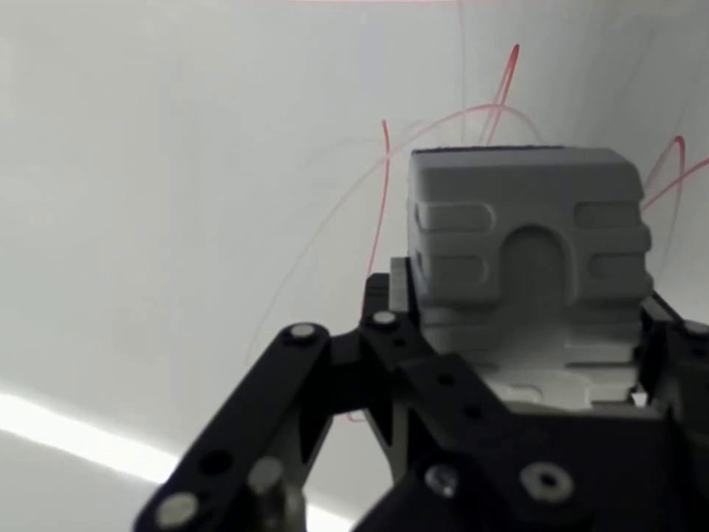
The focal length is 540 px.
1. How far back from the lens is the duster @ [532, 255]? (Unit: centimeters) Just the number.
13.2
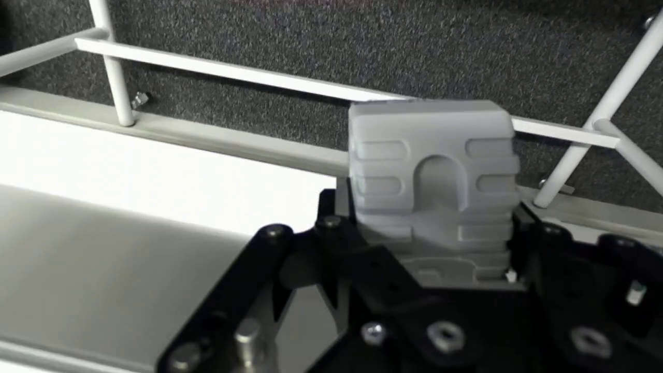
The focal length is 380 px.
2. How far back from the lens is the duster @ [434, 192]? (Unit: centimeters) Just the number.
13.7
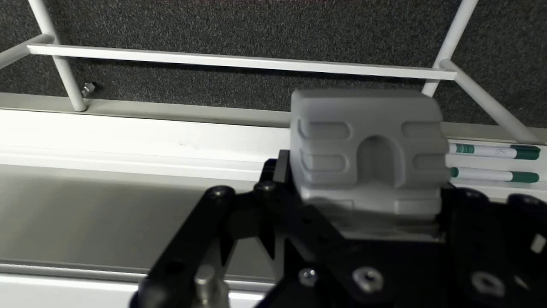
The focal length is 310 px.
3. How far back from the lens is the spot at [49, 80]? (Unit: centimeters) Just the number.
116.4
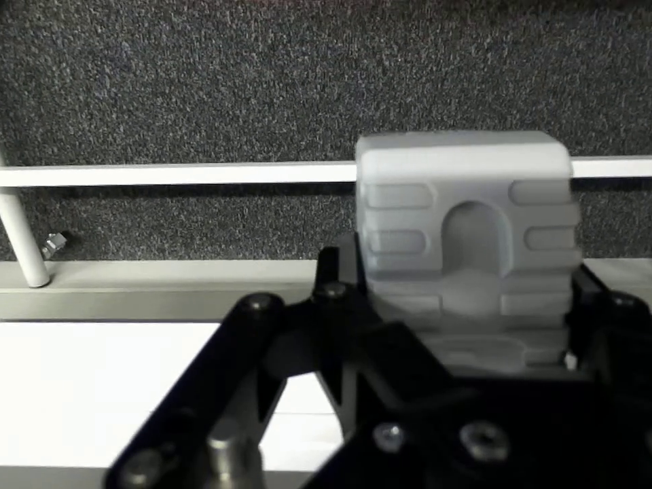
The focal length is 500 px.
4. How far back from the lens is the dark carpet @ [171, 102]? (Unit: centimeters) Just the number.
87.7
